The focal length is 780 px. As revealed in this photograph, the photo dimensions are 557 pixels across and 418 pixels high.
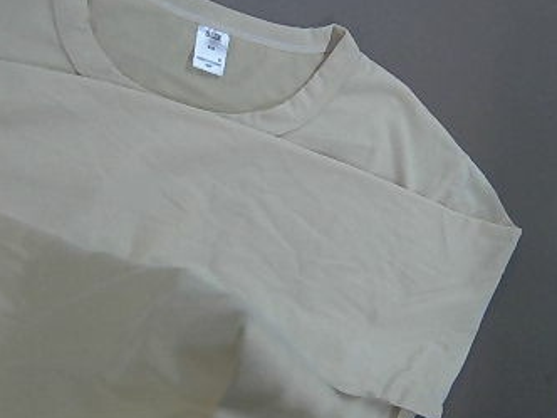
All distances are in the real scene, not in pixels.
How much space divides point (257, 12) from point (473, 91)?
0.178 m

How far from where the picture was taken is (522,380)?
0.575 metres

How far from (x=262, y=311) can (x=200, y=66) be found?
0.484 ft

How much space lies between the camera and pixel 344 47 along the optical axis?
0.494 m

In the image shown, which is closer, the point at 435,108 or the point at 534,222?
the point at 435,108

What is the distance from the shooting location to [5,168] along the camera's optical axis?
0.396m

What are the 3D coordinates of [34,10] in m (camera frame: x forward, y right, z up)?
(0.405, -0.125, 0.101)

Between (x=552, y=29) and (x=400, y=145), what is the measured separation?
0.180m

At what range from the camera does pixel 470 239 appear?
54.4 centimetres

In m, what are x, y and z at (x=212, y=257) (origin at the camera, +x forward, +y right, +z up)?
(0.450, -0.038, -0.028)

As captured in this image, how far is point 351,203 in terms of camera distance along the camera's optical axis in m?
0.499

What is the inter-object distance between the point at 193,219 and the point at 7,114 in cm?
11.3

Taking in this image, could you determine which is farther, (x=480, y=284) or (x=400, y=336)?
(x=480, y=284)

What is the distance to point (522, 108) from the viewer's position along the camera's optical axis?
579 millimetres

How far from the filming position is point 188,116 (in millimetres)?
444

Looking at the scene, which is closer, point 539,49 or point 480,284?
point 480,284

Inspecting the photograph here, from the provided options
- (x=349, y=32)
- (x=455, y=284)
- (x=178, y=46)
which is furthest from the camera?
(x=455, y=284)

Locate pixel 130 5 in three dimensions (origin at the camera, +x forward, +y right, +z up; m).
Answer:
(0.430, -0.081, 0.111)

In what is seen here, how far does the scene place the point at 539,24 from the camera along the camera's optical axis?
0.590 metres

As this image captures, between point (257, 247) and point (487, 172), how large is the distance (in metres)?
0.196

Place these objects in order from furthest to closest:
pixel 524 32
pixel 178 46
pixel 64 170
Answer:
pixel 524 32 → pixel 178 46 → pixel 64 170

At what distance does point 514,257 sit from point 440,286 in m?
0.078

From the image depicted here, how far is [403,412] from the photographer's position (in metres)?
0.511
